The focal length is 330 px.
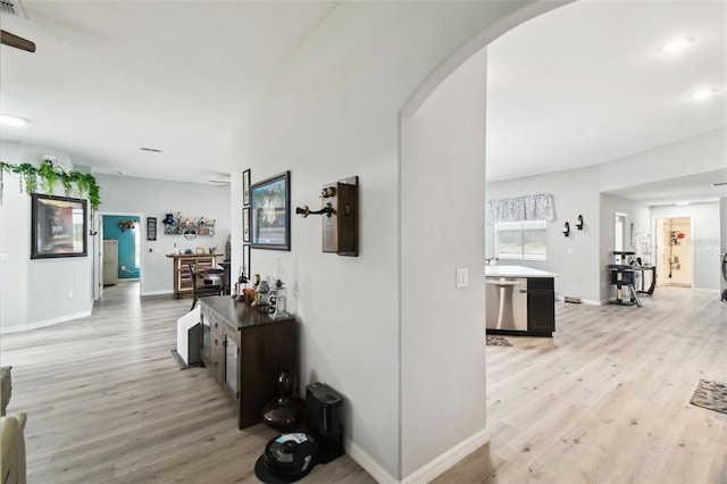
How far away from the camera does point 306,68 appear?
104 inches

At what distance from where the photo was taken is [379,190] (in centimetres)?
190

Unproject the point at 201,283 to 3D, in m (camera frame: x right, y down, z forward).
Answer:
(-3.82, 0.98, 7.80)

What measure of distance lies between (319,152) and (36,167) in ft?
18.7

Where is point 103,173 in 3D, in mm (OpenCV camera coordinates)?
(-5876, -1556, 7477)

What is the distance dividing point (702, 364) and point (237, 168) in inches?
229

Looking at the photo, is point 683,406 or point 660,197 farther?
point 660,197

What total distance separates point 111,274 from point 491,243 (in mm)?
11089

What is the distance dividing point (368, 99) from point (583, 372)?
3.49 meters

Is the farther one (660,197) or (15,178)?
(660,197)

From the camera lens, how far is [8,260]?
16.5ft

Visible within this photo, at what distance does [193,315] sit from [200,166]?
414cm

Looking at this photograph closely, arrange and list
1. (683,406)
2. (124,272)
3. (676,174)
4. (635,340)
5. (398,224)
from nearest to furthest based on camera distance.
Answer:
(398,224)
(683,406)
(635,340)
(676,174)
(124,272)

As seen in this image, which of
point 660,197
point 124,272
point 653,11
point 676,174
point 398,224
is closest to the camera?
point 398,224

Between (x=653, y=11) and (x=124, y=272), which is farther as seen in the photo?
(x=124, y=272)

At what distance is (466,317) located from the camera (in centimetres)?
213

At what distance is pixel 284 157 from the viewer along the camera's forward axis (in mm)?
2949

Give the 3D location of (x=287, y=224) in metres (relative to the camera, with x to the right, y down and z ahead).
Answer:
(-0.65, -0.15, 2.83)

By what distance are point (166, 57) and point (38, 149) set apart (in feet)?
14.7

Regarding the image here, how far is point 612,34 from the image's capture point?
254 cm

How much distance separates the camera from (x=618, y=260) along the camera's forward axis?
24.9 ft

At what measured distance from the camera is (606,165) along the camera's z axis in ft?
22.1

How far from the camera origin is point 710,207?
9.01 meters
